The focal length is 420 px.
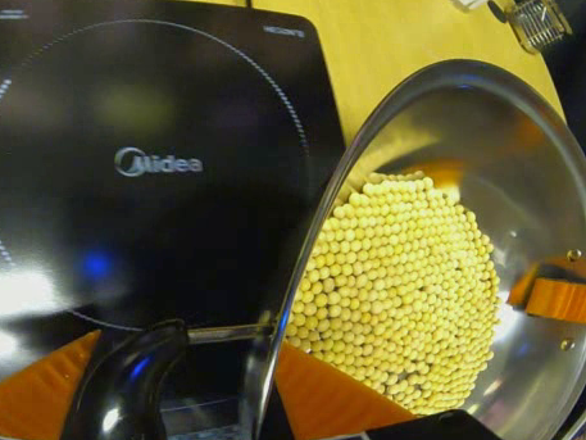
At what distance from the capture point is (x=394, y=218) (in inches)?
8.62

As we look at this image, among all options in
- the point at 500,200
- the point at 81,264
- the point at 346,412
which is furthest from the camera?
the point at 500,200

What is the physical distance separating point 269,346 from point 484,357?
0.21 meters

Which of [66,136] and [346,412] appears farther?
[66,136]

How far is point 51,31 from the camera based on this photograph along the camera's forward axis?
0.610 feet

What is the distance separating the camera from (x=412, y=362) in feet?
0.70

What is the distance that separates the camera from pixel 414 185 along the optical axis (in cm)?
23.1

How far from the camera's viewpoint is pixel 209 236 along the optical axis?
8.84 inches

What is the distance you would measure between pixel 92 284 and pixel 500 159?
24.7cm

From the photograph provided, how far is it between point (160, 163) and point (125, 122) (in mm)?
34

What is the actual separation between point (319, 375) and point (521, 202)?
0.20 m

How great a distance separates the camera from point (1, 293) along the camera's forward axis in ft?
0.55

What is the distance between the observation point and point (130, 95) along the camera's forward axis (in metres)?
0.21

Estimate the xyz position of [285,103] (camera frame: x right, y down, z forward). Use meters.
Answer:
(-0.003, -0.086, 0.261)

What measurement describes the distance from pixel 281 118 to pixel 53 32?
0.515 ft

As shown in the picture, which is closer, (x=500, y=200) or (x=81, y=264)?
(x=81, y=264)

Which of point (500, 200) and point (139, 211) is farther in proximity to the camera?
point (500, 200)

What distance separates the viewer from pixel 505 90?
184mm

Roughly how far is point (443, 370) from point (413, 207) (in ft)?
0.37

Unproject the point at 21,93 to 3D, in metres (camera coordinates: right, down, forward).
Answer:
(-0.146, -0.077, 0.177)

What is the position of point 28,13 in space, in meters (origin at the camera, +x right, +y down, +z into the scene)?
(-0.152, -0.140, 0.177)

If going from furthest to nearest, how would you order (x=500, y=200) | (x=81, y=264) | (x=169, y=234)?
(x=500, y=200) > (x=169, y=234) > (x=81, y=264)

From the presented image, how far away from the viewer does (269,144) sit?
249 mm
